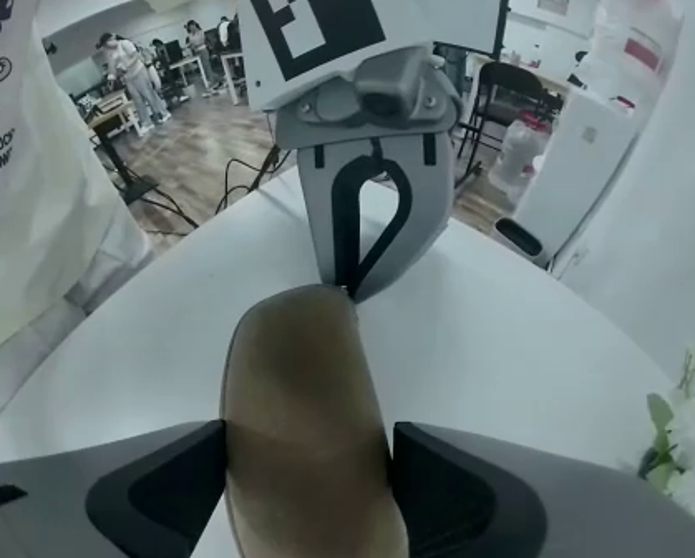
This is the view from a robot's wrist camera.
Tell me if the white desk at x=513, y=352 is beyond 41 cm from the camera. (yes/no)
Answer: no
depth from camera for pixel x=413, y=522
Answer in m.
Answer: 0.062 m
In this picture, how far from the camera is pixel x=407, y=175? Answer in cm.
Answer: 13.1 cm
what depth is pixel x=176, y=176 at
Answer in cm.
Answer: 171.4 cm
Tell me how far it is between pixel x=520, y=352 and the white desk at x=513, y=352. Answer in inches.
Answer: 0.2 in
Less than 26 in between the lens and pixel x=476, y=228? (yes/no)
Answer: no
